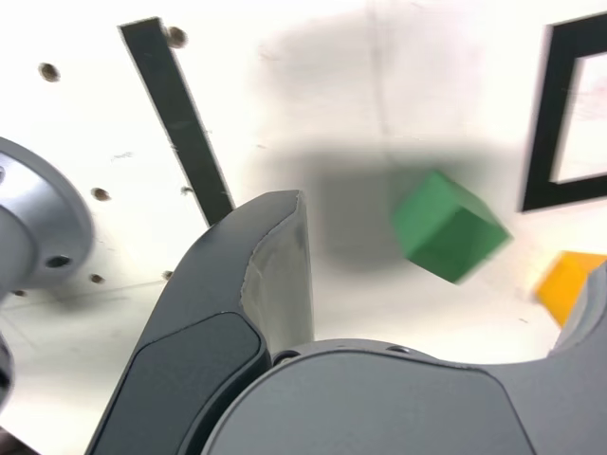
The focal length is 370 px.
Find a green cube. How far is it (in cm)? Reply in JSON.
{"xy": [446, 227], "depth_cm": 18.4}
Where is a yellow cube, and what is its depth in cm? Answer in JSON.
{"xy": [567, 284], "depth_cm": 24.4}
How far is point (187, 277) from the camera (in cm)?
8.7
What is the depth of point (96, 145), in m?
0.194
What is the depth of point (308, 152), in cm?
20.1
